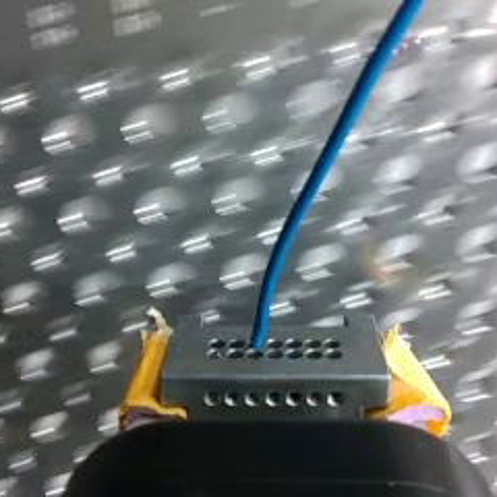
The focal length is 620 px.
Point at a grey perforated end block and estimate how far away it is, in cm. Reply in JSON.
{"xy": [317, 377], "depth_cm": 10.7}
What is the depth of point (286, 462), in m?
0.074
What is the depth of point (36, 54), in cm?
14.8
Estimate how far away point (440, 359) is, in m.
0.168
